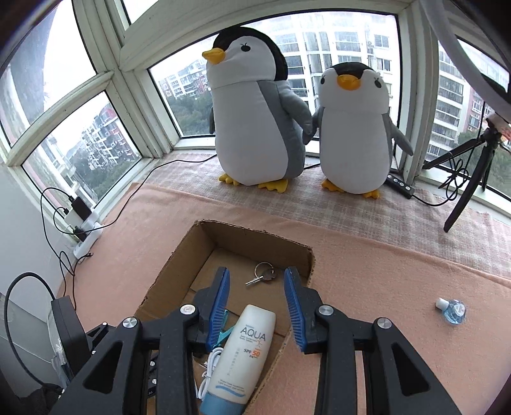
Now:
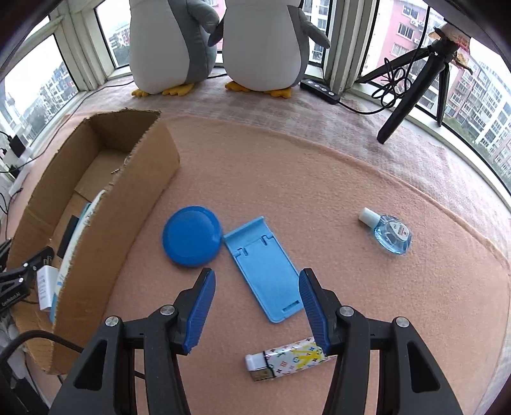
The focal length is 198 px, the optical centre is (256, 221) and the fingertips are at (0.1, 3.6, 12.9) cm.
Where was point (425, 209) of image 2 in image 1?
[475, 282]
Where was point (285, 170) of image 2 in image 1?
[391, 278]
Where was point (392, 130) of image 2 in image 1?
[454, 220]
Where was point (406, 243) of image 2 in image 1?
[463, 316]
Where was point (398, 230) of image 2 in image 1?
[458, 310]
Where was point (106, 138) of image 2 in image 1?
[216, 238]
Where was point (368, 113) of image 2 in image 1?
[436, 204]
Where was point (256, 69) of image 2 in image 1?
[352, 172]
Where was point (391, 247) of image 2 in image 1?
[453, 321]
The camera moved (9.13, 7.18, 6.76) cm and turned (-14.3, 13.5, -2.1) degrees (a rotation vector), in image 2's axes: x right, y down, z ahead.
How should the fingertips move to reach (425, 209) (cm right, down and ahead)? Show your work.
Same point in image 1: (475, 282)
Lens distortion: too large to triangulate
Estimated depth ≈ 16.7 cm
Right of the camera ≈ 19.6 cm
Down from the camera ≈ -1.4 cm
From the fingertips = (right, down, depth) - fingertips = (19.6, -1.4, 16.7) - (0.1, 3.6, 12.9) = (19.5, -5.0, 3.8) cm
If I closed now, would that point be between the fingertips? no
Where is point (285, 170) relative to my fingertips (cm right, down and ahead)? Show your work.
Same point in image 1: (391, 278)
Lens distortion: too large to triangulate
Estimated depth ≈ 18.7 cm
Right of the camera ≈ 2.8 cm
Down from the camera ≈ -5.0 cm
From the fingertips = (right, down, depth) - fingertips = (2.8, -5.0, 18.7) - (0.1, 3.6, 12.9) = (2.7, -8.6, 5.8) cm
If I closed now, would that point be between the fingertips? no
